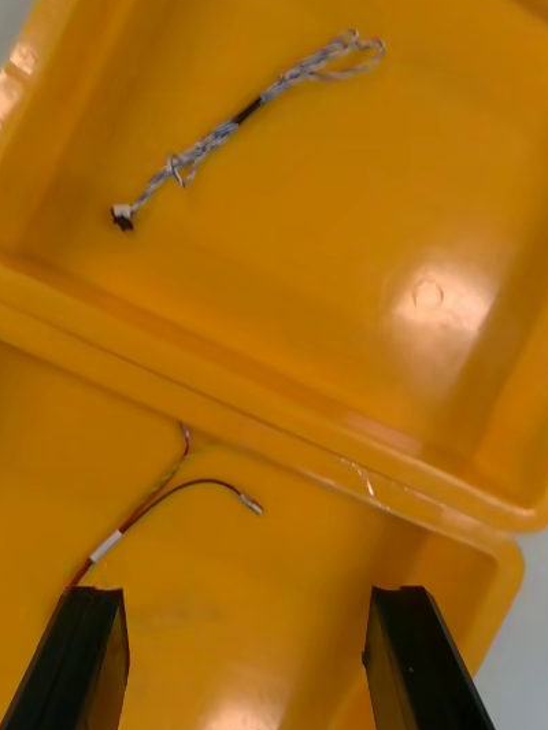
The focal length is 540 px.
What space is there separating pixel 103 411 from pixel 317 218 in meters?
0.167

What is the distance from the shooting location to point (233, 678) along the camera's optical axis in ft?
1.130

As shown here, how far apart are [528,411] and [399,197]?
14.9cm

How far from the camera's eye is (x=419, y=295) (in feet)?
1.097

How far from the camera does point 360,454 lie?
271mm

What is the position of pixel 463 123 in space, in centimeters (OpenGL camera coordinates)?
(11.5, 14.6, -32.4)

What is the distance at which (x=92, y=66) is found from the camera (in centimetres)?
27.3

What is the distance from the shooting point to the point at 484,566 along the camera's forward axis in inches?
12.17

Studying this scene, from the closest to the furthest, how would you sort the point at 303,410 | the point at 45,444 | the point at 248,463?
the point at 303,410 < the point at 45,444 < the point at 248,463

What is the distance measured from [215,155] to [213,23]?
0.072m

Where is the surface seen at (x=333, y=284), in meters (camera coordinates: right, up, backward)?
(0.035, 0.048, -0.323)

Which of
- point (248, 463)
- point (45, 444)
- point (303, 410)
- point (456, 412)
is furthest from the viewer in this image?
point (456, 412)

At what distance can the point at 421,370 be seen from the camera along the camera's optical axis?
341 millimetres

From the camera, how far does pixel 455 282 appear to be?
1.108 feet

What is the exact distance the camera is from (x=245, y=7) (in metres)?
0.291

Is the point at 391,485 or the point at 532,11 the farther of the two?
the point at 532,11

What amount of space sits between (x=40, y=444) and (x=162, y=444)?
69mm

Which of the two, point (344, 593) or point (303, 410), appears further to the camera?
point (344, 593)

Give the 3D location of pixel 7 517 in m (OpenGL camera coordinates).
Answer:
(-0.152, -0.087, -0.304)

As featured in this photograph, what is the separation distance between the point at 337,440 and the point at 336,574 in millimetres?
125

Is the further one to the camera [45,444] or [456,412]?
[456,412]

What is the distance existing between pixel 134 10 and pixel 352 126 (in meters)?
0.136

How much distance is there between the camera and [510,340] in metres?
0.351
